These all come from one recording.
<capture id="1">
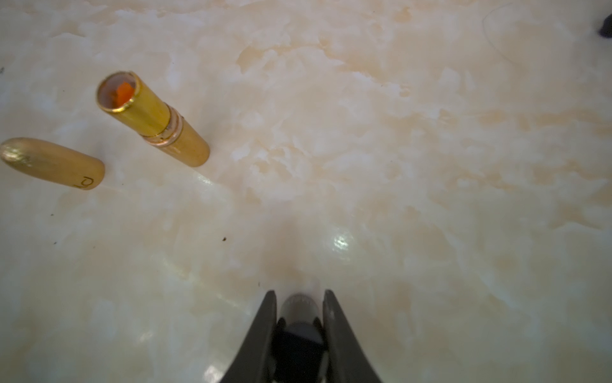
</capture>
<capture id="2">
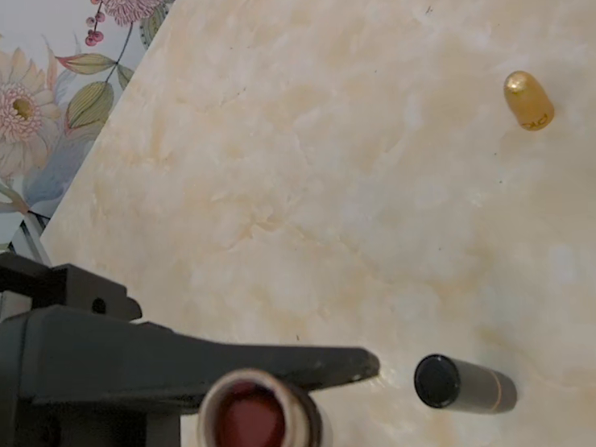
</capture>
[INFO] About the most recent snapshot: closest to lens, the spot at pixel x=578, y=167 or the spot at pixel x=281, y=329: spot at pixel x=578, y=167
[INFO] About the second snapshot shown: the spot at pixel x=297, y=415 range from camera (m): 0.117
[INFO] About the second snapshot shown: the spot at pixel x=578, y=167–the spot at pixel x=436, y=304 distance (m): 0.101
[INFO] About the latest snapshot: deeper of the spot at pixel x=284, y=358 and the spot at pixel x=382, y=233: spot at pixel x=382, y=233
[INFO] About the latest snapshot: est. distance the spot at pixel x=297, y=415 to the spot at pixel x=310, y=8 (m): 0.379
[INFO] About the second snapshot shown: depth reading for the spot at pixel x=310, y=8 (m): 0.437
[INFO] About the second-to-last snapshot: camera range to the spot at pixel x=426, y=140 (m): 0.132
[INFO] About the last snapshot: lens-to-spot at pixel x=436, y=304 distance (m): 0.310
